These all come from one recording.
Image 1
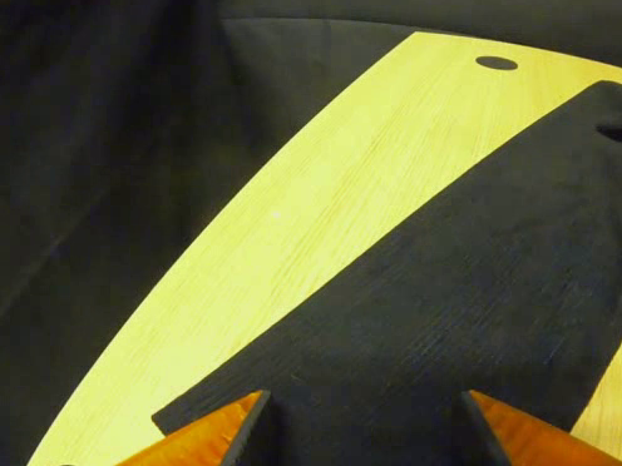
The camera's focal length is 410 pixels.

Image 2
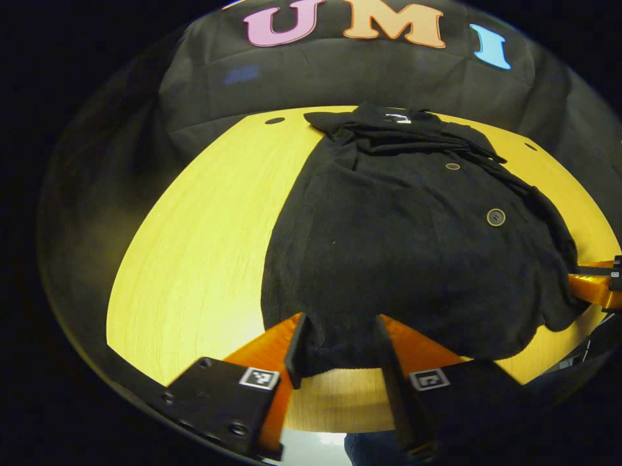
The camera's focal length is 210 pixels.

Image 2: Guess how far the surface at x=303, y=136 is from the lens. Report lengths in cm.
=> Roughly 33.3 cm.
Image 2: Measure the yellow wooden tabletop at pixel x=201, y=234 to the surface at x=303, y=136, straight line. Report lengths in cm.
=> Just about 25.7 cm.
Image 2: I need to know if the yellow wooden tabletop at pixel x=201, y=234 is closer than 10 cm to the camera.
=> No.
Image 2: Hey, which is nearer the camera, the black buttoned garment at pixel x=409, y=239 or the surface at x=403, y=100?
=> Going with the black buttoned garment at pixel x=409, y=239.
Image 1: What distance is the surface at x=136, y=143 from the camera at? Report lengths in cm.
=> 58.6 cm.
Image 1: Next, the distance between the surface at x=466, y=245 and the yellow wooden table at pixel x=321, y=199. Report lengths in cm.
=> Roughly 8.5 cm.
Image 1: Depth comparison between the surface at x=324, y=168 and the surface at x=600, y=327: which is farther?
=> the surface at x=324, y=168
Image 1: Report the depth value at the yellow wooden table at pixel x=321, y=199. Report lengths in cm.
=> 22.1 cm or so.
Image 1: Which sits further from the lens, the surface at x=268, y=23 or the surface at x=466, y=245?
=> The more distant is the surface at x=268, y=23.
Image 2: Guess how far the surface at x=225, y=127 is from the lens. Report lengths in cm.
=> About 64.4 cm from the camera.
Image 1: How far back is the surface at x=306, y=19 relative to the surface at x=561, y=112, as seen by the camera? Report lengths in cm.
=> About 38.4 cm further away.
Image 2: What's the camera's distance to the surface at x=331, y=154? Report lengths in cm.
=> Close to 25.0 cm.
